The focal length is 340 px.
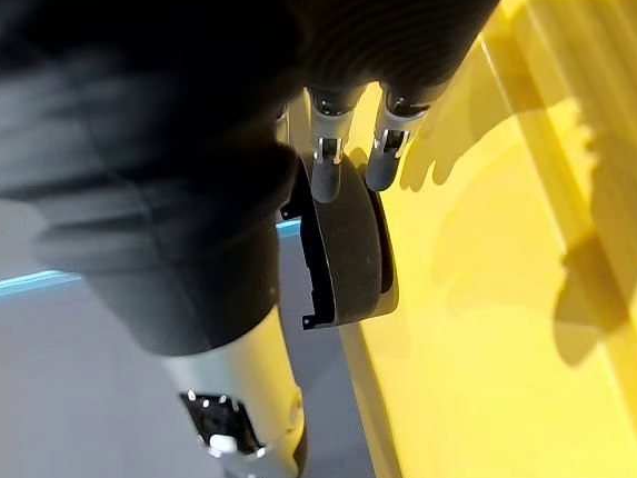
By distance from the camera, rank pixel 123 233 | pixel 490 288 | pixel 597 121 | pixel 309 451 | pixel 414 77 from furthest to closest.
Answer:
pixel 309 451 → pixel 490 288 → pixel 597 121 → pixel 414 77 → pixel 123 233

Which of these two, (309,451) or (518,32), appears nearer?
(518,32)

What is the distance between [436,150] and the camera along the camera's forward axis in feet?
0.731

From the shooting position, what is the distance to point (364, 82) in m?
0.097

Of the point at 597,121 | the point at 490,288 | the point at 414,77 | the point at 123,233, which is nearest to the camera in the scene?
the point at 123,233

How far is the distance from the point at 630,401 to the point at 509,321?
0.062m

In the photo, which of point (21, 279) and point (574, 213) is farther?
point (21, 279)

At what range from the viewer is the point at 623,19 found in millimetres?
135

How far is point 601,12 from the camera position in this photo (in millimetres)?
138

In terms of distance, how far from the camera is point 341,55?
81 mm

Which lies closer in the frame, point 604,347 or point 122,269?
point 122,269

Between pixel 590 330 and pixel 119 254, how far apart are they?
7.16 inches

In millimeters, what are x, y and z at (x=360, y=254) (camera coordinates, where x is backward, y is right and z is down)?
(-281, 35, 13)

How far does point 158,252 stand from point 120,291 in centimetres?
1.6

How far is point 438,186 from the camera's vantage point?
0.228 metres

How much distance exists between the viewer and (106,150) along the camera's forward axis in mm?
49

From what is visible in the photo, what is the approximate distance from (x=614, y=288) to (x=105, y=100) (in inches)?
7.47

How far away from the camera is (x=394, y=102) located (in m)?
0.123

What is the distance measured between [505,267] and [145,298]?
183 millimetres

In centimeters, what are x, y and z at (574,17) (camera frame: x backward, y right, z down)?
(-14.1, 10.3, -9.0)

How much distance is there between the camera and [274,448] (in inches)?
4.50

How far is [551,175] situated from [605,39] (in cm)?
5.4

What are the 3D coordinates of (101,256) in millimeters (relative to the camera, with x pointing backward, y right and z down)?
(-61, -41, 3)
